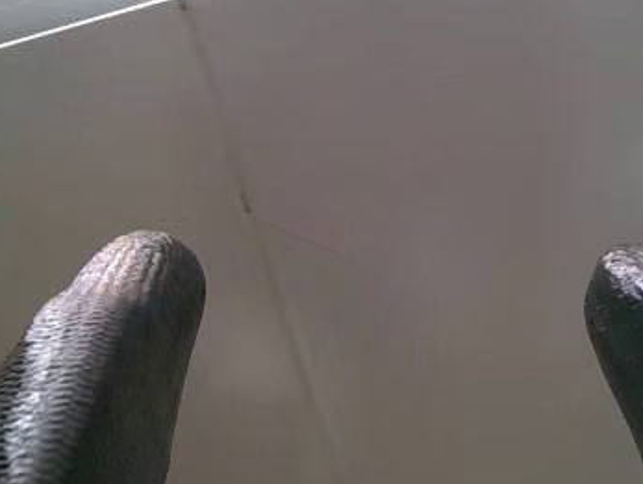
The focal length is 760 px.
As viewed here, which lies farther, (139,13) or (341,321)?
(341,321)

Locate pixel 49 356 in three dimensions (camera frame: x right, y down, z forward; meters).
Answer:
(-0.025, 0.010, 0.071)

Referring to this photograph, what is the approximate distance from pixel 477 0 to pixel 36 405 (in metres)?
0.200

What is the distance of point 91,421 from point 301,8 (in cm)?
17.4

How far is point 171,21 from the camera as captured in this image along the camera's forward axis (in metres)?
0.212

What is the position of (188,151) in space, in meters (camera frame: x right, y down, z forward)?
(-0.039, -0.027, 0.224)

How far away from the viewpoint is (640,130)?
0.845 feet

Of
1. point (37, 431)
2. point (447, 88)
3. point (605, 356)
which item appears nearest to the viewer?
point (37, 431)

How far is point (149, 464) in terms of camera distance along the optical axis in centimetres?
8.1

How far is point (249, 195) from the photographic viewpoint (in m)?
0.233

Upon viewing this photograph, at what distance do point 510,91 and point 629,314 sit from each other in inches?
6.53

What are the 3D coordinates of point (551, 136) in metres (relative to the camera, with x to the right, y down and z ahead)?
(0.078, -0.036, 0.250)

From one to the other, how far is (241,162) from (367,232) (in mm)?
47

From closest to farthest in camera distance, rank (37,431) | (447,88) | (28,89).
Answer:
(37,431), (28,89), (447,88)

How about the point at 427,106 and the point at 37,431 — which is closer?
the point at 37,431

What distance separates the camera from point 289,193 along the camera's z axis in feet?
0.772

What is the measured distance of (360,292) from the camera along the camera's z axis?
25.1 cm

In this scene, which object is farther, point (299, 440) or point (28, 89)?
point (299, 440)

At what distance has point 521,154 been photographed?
0.249 metres

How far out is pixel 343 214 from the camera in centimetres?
24.1

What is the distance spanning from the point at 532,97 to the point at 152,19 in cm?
12.3

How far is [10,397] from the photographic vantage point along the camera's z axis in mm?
67
